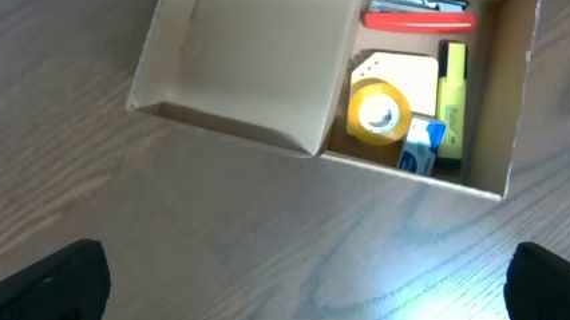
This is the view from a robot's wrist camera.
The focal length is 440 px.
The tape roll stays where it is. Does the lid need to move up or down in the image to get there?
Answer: down
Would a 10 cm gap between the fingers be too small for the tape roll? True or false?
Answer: False.
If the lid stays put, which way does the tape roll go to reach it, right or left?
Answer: left
